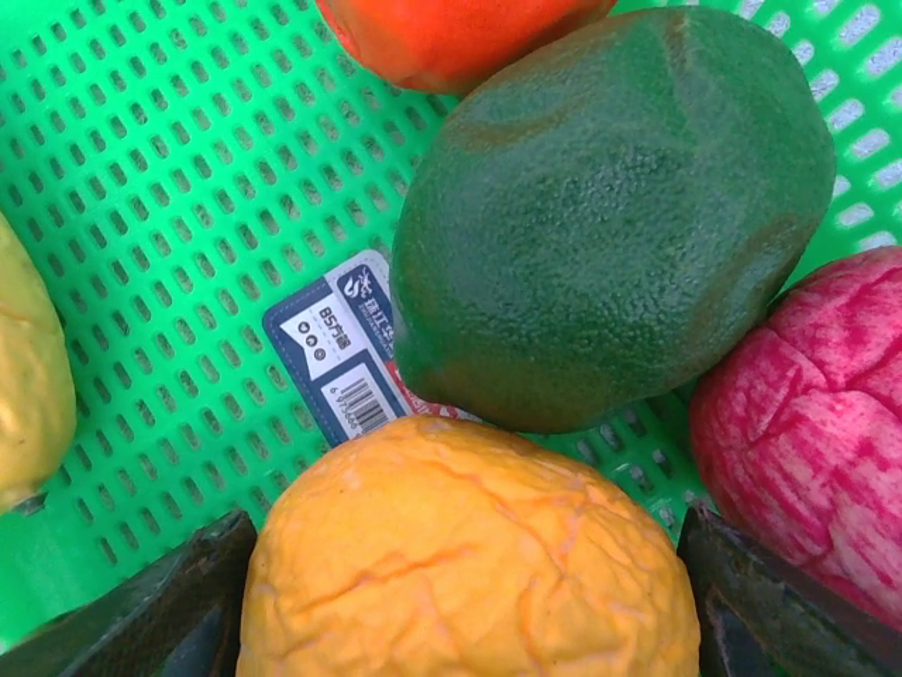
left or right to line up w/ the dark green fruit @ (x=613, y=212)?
I'd say right.
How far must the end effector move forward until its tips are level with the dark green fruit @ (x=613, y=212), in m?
Something like 0.005 metres.
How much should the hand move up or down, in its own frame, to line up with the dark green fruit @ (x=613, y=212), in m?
Move 0.055 metres up.
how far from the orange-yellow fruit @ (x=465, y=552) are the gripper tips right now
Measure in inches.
1.0 inches.
